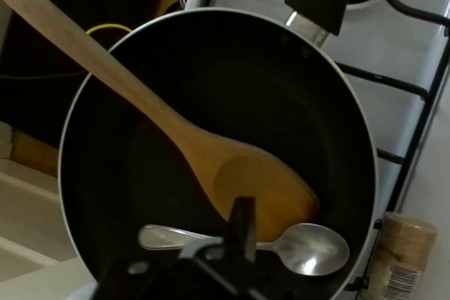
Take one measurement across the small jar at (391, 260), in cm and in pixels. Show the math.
Actual span ~ 4.2 cm
Edge pixels: (372, 255), (424, 270)
Span in pixels = sqrt((424 - 372)**2 + (270 - 255)**2) = 54 px
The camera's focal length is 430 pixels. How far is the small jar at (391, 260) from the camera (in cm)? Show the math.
Depth = focal length * actual span / span in pixels = 430 * 4.2 / 54 = 33.4 cm
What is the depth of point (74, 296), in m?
0.396
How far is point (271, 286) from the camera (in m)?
0.095
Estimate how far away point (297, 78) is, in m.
0.351
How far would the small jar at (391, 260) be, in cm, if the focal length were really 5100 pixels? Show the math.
Depth = focal length * actual span / span in pixels = 5100 * 4.2 / 54 = 396.7 cm
